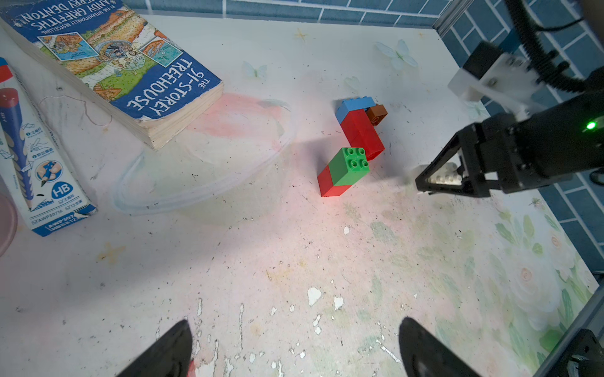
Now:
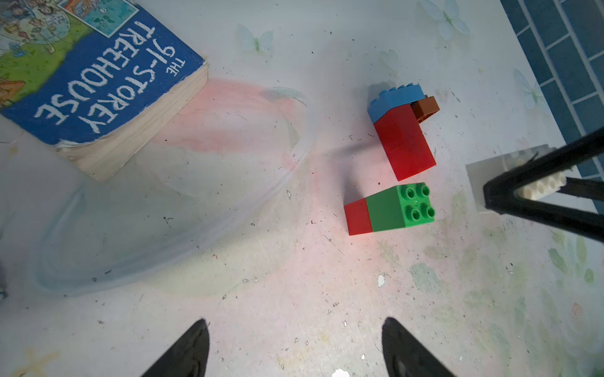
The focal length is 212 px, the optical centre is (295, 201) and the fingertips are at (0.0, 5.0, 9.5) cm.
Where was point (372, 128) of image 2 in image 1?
[339, 127]
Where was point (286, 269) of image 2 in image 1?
[273, 215]
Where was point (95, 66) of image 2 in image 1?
[158, 82]
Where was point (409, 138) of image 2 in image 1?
[363, 131]
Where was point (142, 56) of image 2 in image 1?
[184, 77]
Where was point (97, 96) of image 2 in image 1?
[159, 97]
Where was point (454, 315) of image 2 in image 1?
[409, 263]
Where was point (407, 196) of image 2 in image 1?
[349, 153]
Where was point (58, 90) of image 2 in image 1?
[138, 93]
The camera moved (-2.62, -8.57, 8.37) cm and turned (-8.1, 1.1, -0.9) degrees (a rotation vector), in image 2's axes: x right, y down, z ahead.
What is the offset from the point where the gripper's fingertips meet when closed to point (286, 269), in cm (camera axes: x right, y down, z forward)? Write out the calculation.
Match in image 1: (273, 215)
Lens distortion: small
Without the rotation = (273, 215) rotated by (8.1, -1.1, 0.9) degrees = (269, 185)
Shift in y = 185 − 269 = -84 px
Pixels from centre = 185 − 201 = -16 px
Depth = (focal length × move down − pixels from centre × move ahead) ÷ shift = (212 × (-8.57) − (-16) × 8.37) ÷ (-84) = (-1816.84 − (-133.92)) ÷ (-84) = -1682.92 ÷ (-84) = 20.0 cm
Right of the camera ≈ -0.9 cm
Down from the camera ≈ 6.1 cm
From the fingertips = (right, down, depth) − fingertips = (-0.9, 6.1, 20.0) − (0.0, 5.0, 9.5) = (-0.9, 1.1, 10.5) cm
Would the fingertips close on that exact spot? no
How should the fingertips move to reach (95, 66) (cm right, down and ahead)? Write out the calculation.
Match in image 1: (158, 82)
Lens distortion: small
Without the rotation = (158, 82) rotated by (8.1, -1.1, 0.9) degrees = (140, 34)
Shift in x = 140 − 95 = 45 px
Pixels from centre = 140 − 295 = -155 px
Depth = (focal length × move right − pixels from centre × move ahead) ÷ shift = (212 × (-2.62) − (-155) × 8.37) ÷ 45 = (-555.44 − (-1297.35)) ÷ 45 = 741.91 ÷ 45 = 16.5 cm
Right of the camera ≈ -15.5 cm
Down from the camera ≈ -9.9 cm
From the fingertips = (right, down, depth) − fingertips = (-15.5, -9.9, 16.5) − (0.0, 5.0, 9.5) = (-15.5, -14.9, 7.0) cm
Would the fingertips close on that exact spot? no
